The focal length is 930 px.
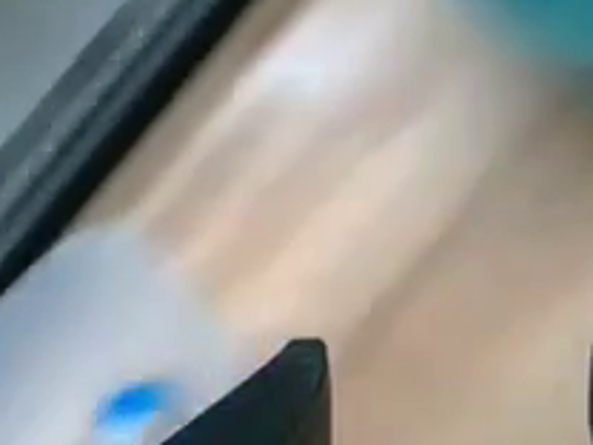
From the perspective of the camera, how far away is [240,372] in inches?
12.71

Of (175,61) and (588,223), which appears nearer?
(588,223)

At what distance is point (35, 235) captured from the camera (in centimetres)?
38.2

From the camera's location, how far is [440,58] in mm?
329

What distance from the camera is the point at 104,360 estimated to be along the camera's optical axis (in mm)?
353

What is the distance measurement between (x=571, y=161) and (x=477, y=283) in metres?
0.050

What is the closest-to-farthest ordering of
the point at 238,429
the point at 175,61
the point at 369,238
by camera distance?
the point at 238,429
the point at 369,238
the point at 175,61

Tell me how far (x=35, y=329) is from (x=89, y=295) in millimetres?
27

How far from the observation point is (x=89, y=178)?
0.384 metres

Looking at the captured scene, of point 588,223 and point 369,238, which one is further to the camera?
point 369,238

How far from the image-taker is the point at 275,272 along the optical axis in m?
0.332

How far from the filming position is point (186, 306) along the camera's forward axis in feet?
1.131

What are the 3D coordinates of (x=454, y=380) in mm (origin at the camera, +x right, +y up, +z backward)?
(49, -49, -284)

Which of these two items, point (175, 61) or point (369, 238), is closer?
point (369, 238)

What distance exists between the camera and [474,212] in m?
0.301

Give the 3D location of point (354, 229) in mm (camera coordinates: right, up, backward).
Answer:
(21, -2, -322)

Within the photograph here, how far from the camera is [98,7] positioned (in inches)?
70.90

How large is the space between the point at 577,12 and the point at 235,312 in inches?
6.21

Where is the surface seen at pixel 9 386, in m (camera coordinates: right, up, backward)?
(-0.111, -0.064, -0.371)

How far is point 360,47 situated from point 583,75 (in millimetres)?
139

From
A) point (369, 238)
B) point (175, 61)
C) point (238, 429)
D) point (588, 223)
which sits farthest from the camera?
point (175, 61)

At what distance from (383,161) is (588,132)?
0.238 ft

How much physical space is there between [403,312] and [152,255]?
0.110 meters
